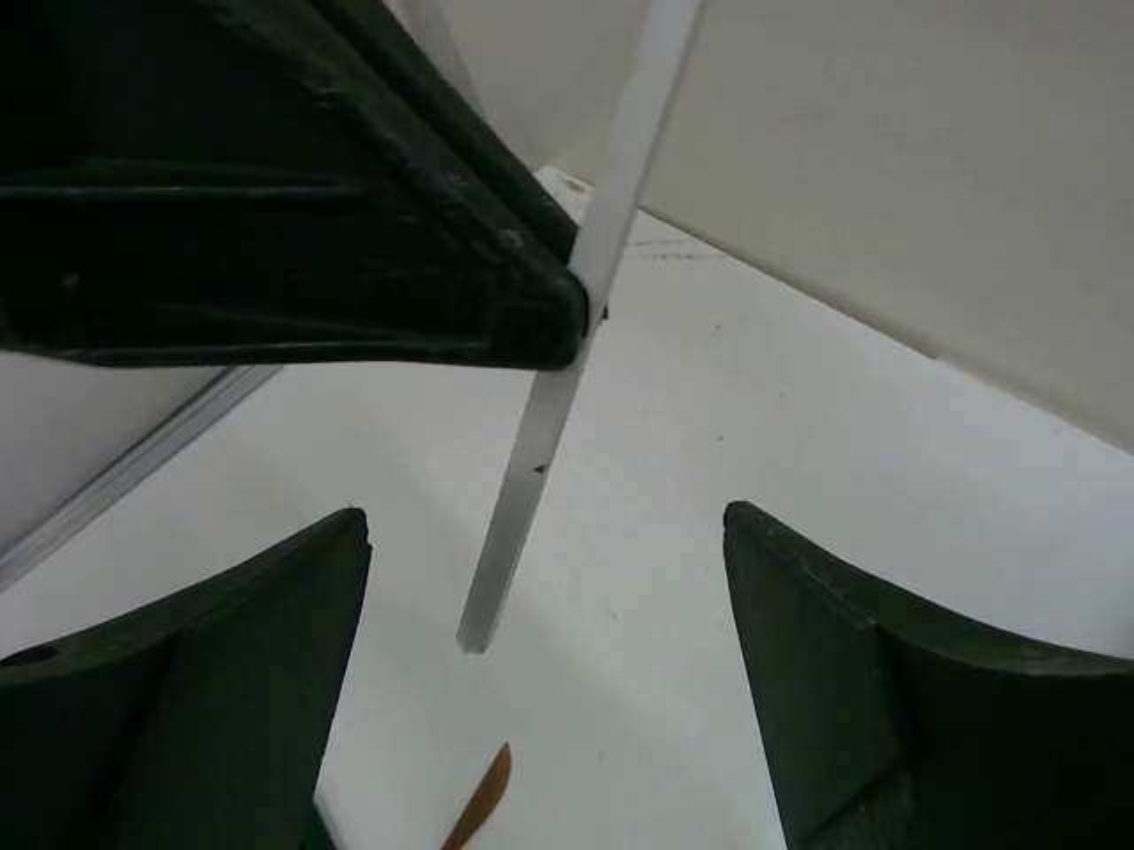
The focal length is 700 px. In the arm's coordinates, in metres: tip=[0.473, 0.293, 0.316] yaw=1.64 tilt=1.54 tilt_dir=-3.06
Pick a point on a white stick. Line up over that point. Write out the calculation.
White stick: pixel (667, 34)
Where the gripper would land: (546, 519)
Error right in the image ≈ 0.039 m
Error up in the image ≈ 0.014 m
Image right, in the arm's axes = (cos(yaw), sin(yaw)) = (cos(1.64), sin(1.64)) = (-0.069, 0.998)
Image up, in the arm's axes = (-sin(yaw), cos(yaw)) = (-0.998, -0.069)
Move = error right × image right + error up × image up = 0.039 × (-0.069, 0.998) + 0.014 × (-0.998, -0.069) = (-0.017, 0.038) m
Target = tip + move = (0.473, 0.293) + (-0.017, 0.038) = (0.456, 0.331) m
Length of the move = √((-0.017)² + 0.038²) = 0.042 m
Lined up before moving (within 0.02 m)? 0.042 ≥ 0.02, so no
